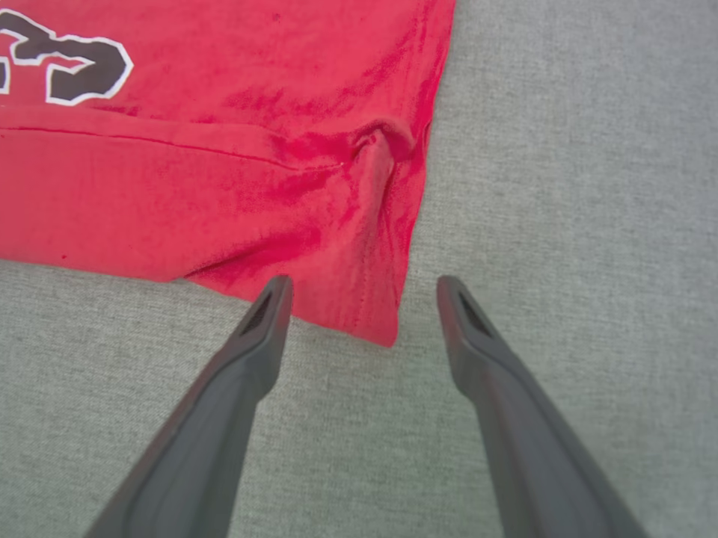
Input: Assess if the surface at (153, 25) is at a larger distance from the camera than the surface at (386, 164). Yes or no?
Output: Yes
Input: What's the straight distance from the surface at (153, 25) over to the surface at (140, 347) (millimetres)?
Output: 150 millimeters
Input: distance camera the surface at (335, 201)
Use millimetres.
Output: 140 millimeters
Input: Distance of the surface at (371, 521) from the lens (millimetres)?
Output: 134 millimeters
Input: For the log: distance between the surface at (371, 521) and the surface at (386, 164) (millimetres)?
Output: 134 millimeters
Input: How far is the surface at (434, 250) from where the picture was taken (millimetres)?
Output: 148 millimeters
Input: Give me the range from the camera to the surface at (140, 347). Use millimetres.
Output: 142 millimeters
